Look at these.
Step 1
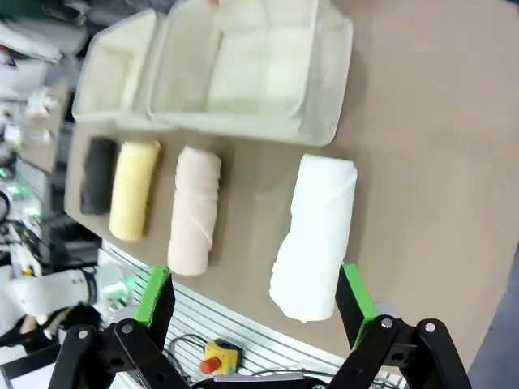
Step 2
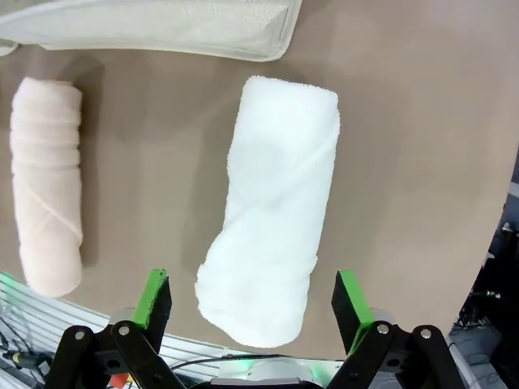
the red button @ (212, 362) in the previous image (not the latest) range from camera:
62.1 cm
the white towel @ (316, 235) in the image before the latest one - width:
7.7 cm
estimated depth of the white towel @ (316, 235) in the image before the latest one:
35.2 cm
